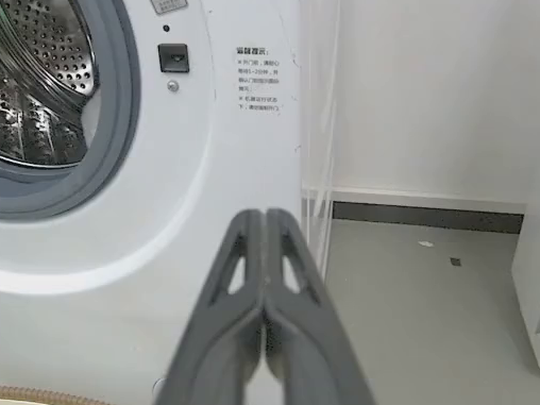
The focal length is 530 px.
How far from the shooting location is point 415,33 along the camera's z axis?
0.808 m

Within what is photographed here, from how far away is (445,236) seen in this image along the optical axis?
38.51 inches

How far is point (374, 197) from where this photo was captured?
0.986 meters

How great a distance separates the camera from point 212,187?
1.385 feet

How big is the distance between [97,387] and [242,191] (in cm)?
34.2

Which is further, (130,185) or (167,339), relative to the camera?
(167,339)

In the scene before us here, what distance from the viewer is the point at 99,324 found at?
1.775 ft

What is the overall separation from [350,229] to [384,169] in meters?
0.138

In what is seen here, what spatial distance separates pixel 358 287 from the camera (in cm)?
87.7

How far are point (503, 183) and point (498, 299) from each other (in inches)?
8.15

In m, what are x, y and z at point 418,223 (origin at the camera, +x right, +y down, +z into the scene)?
(0.279, 0.039, 1.001)

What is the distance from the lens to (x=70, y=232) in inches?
19.93

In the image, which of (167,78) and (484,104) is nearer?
(167,78)

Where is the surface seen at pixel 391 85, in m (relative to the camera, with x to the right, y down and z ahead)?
(0.198, -0.192, 0.861)

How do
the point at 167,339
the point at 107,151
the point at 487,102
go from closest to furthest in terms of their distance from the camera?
the point at 107,151, the point at 167,339, the point at 487,102

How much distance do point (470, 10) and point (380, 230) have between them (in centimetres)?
41.9

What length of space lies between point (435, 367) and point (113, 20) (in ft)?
2.008

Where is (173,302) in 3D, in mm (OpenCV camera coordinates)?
(-93, 96, 503)

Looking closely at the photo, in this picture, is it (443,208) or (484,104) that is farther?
(443,208)

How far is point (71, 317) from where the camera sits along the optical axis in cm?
54.4

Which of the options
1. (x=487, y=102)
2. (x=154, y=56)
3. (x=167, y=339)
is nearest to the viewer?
(x=154, y=56)

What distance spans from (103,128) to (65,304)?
0.212 m

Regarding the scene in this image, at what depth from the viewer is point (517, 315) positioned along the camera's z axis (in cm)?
80.2
